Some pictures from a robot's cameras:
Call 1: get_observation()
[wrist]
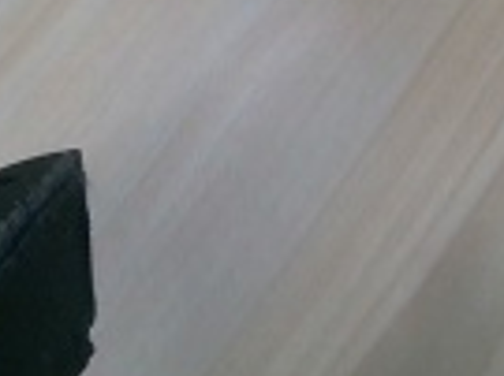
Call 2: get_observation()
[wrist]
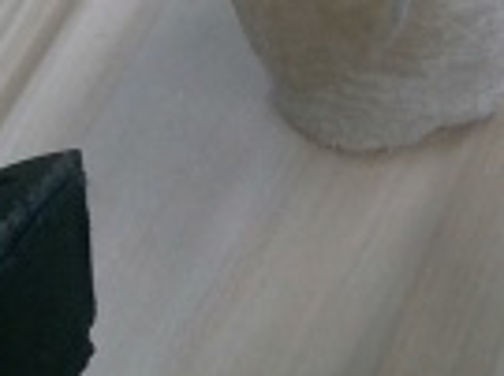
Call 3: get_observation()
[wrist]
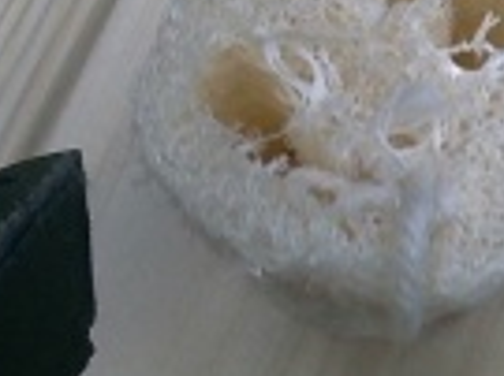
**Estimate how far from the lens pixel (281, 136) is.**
98 mm

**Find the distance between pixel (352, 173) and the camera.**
92 mm

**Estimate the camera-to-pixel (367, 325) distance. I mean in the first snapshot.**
169 mm

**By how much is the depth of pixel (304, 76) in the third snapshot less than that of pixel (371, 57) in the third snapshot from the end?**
89 mm

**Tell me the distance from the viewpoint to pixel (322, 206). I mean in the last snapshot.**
91 mm

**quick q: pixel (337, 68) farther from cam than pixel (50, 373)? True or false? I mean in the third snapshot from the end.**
true

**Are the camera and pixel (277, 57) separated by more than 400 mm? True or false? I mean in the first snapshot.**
false

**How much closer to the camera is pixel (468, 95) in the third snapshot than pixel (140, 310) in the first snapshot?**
84 mm

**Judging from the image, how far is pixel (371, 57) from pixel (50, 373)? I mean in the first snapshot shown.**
124 mm

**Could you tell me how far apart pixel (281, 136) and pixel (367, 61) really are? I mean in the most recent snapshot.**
14 mm

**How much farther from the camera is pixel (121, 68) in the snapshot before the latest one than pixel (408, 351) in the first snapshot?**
31 mm

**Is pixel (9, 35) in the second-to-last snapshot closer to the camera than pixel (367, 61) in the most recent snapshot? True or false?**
false

